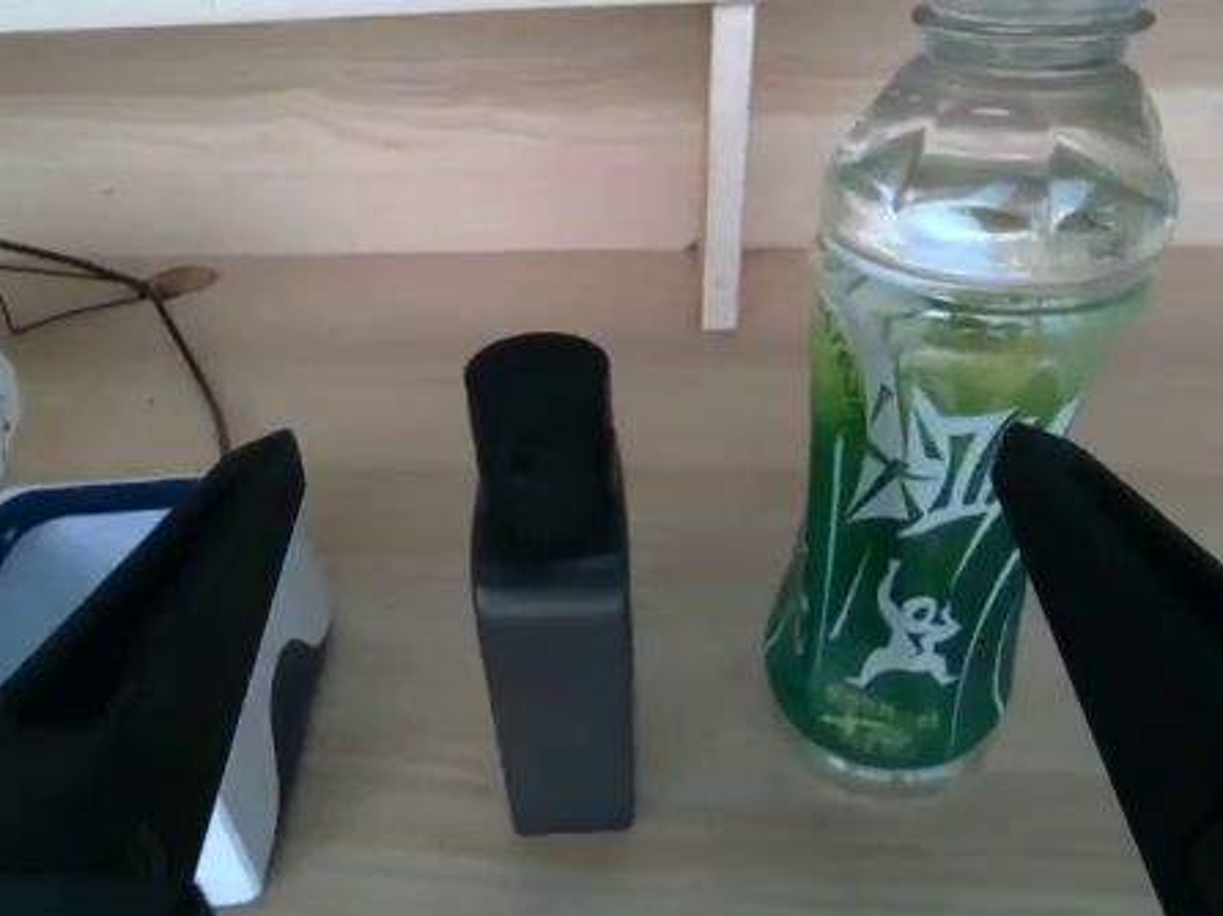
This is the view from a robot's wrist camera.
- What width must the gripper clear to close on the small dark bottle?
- around 33 mm
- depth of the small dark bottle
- around 194 mm
